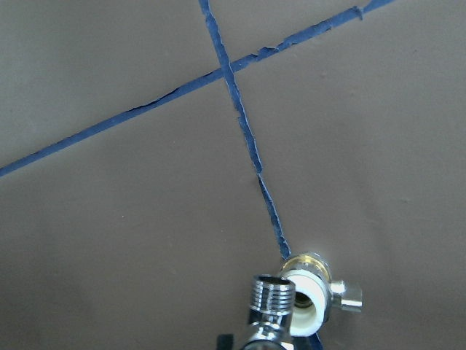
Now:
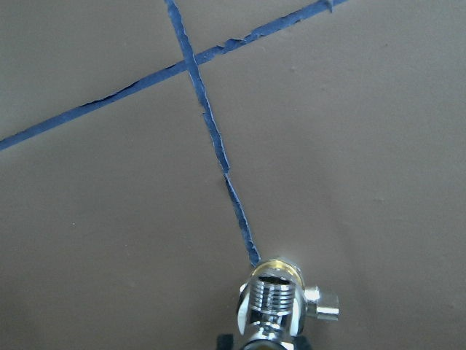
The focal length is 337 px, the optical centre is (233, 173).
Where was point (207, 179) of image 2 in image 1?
[241, 179]
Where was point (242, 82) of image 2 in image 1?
[275, 88]
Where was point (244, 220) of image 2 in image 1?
[276, 217]
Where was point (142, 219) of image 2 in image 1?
[183, 214]
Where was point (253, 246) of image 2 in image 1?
[284, 241]
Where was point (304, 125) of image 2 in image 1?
[334, 128]
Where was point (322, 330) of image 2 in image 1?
[348, 320]
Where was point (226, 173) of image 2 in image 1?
[259, 173]
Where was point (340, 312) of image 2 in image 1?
[363, 305]
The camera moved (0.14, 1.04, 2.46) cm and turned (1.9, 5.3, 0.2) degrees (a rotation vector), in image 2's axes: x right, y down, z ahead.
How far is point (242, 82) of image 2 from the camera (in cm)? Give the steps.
In image 1: (275, 88)
Lens distortion: small
Corrected for the turn = (275, 88) rotated by (-1.9, -5.3, -0.2) degrees = (243, 100)
Shift in y = 100 - 82 = 18 px
Pixels from centre = 100 - 173 = -73 px
Depth = (focal length * move down - pixels from centre * move ahead) / shift = (337 * 1.04 - (-73) * 2.46) / 18 = (350.48 - (-179.58)) / 18 = 530.06 / 18 = 29.4 cm
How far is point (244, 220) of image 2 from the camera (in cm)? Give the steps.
In image 1: (276, 217)
Lens distortion: small
Corrected for the turn = (276, 217) rotated by (-1.9, -5.3, -0.2) degrees = (245, 228)
Shift in y = 228 - 220 = 8 px, too small to triangulate
Depth: about 28.6 cm
